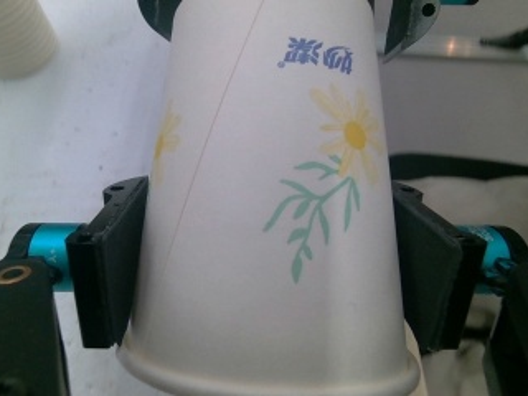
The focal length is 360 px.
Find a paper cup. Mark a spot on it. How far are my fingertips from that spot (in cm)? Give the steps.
Where the fingertips would meet: pixel (256, 221), depth ≈ 11.4 cm
Paper cup: pixel (268, 317), depth ≈ 6.6 cm
Forward = object depth - fingertip depth = 6.6 - 11.4 = -4.8 cm
Right of the fingertips ≈ -0.2 cm
Down from the fingertips ≈ 1.5 cm
Total distance = √(forward² + right² + down²) = √((-4.8)² + (-0.2)² + 1.5²) = 5.0 cm
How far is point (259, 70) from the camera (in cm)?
7.7
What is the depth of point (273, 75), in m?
0.077
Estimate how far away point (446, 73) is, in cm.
112.7
